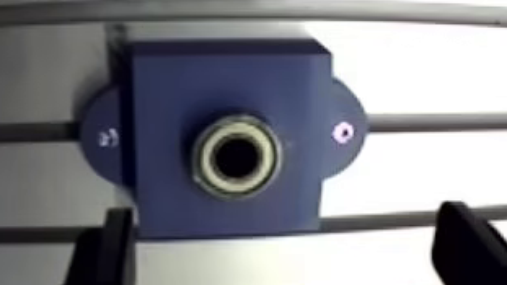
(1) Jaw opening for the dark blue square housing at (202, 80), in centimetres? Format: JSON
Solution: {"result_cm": 7.3}
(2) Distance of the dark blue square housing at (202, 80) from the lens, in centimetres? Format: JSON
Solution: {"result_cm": 22.7}
